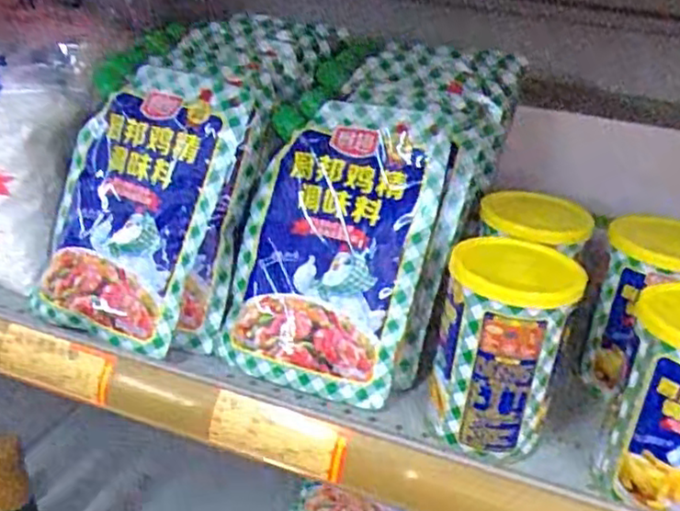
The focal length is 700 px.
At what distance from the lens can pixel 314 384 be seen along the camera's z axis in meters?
0.456

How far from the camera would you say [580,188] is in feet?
1.726

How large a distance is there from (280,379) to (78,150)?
0.218 metres

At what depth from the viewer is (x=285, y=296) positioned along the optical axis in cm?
46.1

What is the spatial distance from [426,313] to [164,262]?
6.97 inches

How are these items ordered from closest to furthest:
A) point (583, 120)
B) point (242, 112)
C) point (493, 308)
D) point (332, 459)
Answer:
point (493, 308), point (332, 459), point (242, 112), point (583, 120)

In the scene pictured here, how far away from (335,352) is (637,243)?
203mm

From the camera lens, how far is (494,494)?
39.4 cm

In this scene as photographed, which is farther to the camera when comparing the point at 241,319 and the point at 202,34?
the point at 202,34

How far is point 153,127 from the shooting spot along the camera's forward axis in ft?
1.538

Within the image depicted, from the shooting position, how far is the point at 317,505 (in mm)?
795

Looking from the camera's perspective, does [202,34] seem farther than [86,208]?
Yes

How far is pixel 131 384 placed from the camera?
46.2 centimetres

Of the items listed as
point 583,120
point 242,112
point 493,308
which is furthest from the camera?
point 583,120

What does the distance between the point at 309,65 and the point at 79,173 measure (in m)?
0.182

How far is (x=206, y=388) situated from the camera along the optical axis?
0.445 meters

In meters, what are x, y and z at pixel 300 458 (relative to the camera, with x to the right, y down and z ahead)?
(-0.024, 0.121, 0.421)

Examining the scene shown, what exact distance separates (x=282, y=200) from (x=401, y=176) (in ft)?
0.267

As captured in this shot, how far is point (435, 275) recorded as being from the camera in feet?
1.522

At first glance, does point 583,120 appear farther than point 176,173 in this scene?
Yes

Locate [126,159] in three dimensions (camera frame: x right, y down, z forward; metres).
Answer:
(-0.145, -0.065, 0.477)

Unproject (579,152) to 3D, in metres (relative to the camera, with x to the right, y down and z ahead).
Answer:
(0.174, -0.075, 0.511)

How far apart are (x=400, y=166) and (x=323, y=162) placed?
50 mm
